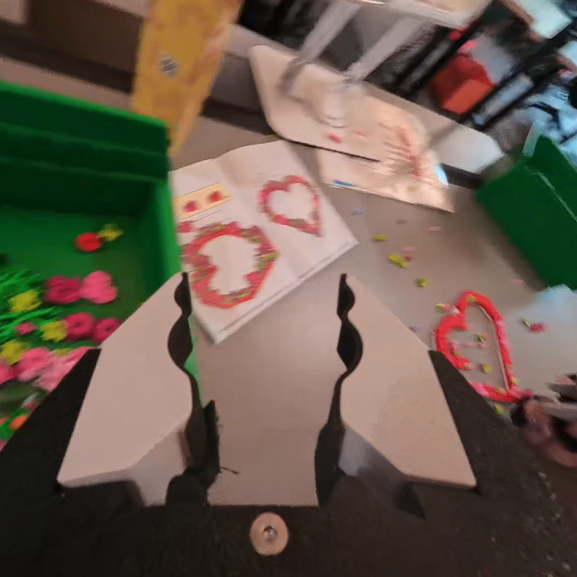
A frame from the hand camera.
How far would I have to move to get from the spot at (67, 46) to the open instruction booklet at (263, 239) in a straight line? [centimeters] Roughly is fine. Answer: approximately 27 cm
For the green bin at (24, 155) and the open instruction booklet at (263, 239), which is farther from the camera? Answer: the open instruction booklet
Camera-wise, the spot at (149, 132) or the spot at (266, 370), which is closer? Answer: the spot at (149, 132)
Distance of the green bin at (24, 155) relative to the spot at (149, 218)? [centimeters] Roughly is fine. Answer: approximately 9 cm
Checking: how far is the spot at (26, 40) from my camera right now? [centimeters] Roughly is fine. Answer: approximately 31 cm
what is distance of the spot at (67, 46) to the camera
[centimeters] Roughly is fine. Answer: approximately 33 cm
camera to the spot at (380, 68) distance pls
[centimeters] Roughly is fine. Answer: approximately 250 cm
